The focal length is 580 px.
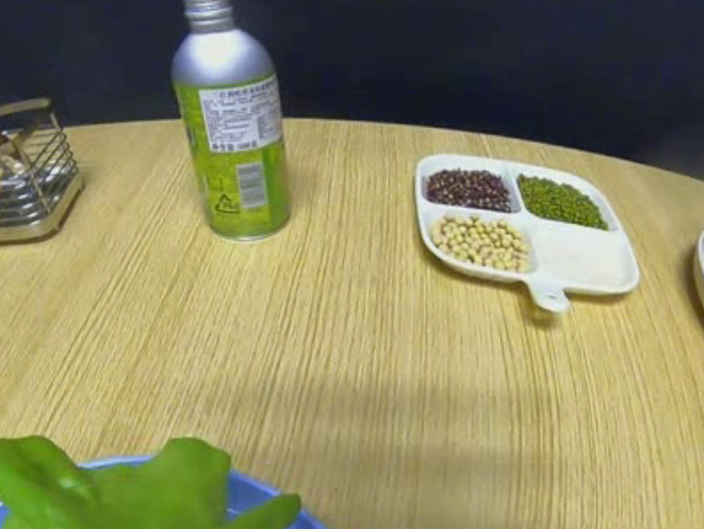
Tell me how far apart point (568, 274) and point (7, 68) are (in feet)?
2.63

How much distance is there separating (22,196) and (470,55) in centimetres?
46.6

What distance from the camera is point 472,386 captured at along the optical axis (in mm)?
316

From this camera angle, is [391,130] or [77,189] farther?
[391,130]

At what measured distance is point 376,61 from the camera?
609mm

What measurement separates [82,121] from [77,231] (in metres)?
0.43

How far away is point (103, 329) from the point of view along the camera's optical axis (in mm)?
346

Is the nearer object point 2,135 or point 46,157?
point 2,135

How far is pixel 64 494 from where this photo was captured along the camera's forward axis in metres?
0.13

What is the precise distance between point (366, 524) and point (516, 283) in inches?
8.46

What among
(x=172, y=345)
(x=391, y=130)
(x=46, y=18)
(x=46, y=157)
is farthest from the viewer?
(x=46, y=18)

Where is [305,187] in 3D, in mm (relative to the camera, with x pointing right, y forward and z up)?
(-35, 482, 73)

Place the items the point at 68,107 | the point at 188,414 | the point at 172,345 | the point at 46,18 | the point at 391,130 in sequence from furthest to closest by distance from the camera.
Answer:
the point at 68,107, the point at 46,18, the point at 391,130, the point at 172,345, the point at 188,414

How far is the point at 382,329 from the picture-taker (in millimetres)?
349

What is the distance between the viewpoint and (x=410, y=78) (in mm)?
616

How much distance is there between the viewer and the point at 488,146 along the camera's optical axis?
0.56m

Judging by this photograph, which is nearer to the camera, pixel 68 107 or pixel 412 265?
pixel 412 265

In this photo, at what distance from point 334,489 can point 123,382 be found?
0.470ft

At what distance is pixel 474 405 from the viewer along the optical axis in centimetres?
30.5

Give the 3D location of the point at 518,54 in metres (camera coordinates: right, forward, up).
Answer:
(0.192, 0.567, 0.262)

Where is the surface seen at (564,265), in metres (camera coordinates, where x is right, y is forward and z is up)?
(0.145, 0.379, 0.008)

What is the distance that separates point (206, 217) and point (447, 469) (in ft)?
0.87

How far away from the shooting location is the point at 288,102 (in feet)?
2.19
